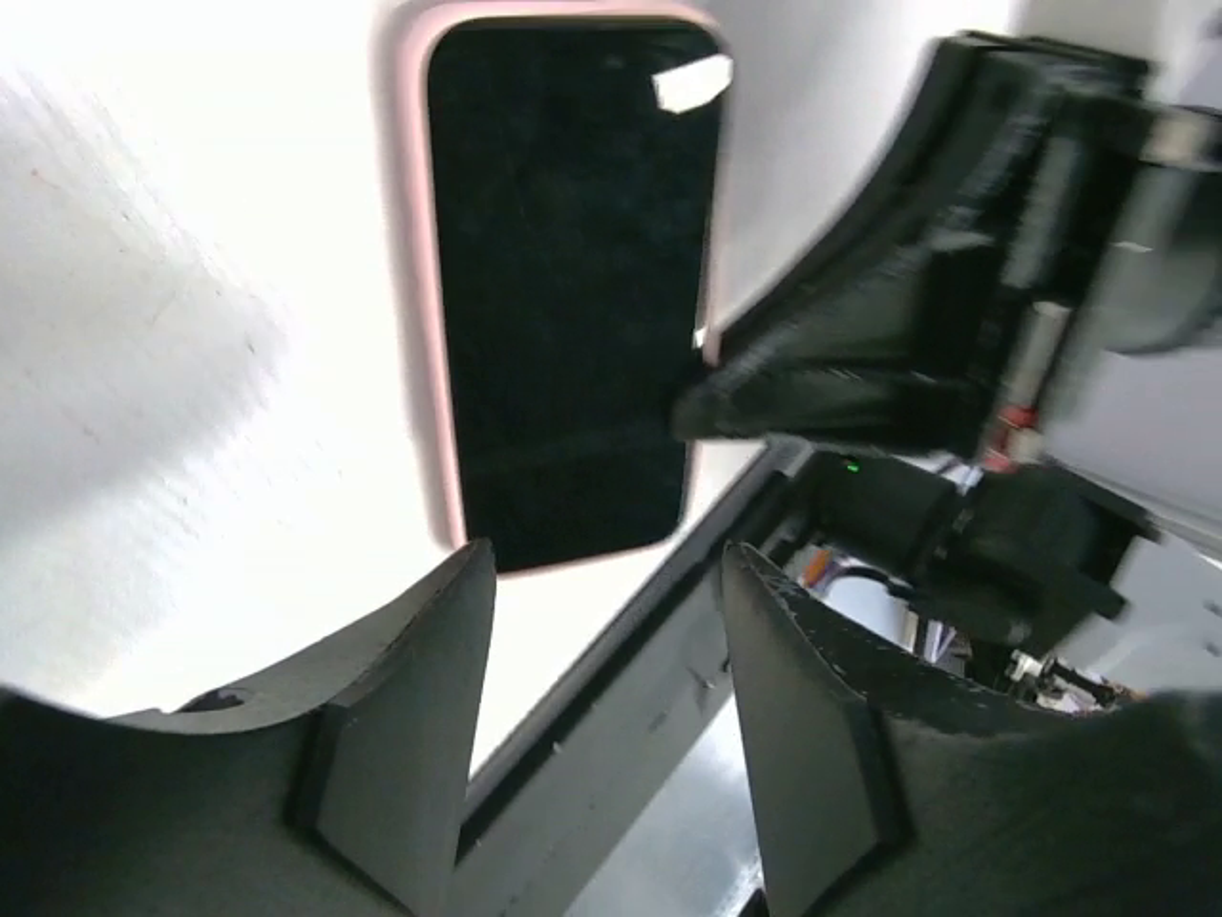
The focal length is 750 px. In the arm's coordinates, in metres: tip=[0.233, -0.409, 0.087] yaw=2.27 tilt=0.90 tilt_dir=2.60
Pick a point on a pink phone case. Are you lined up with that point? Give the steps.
Pink phone case: at (424, 287)
Spot straight below the gripper: (381, 424)
Error right in the image ≈ 0.017 m
Error up in the image ≈ 0.033 m
Image right, in the arm's axes = (cos(yaw), sin(yaw)) = (cos(2.27), sin(2.27)) = (-0.644, 0.765)
Image up, in the arm's axes = (-sin(yaw), cos(yaw)) = (-0.765, -0.644)
Move = error right × image right + error up × image up = 0.017 × (-0.644, 0.765) + 0.033 × (-0.765, -0.644) = (-0.036, -0.008) m
Goal = tip + move = (0.233, -0.409) + (-0.036, -0.008) = (0.197, -0.417) m
Distance to move = √((-0.036)² + (-0.008)²) = 0.037 m
Lined up (within 0.02 m)? 0.037 ≥ 0.02, so no
